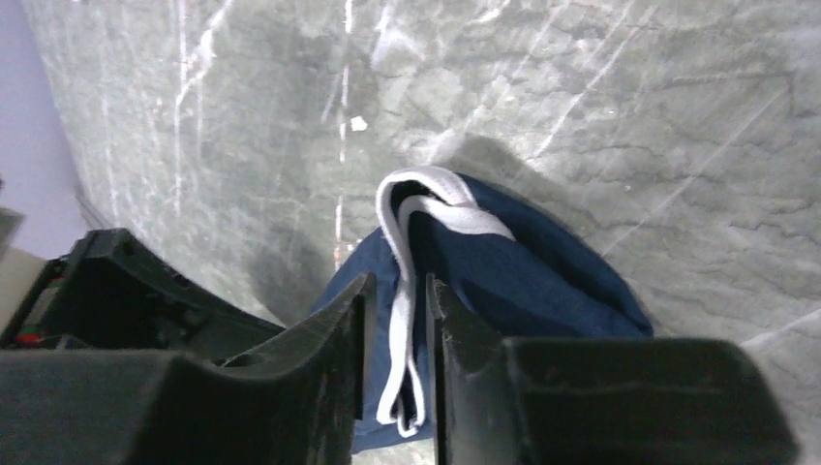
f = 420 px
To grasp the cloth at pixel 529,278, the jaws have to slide right.
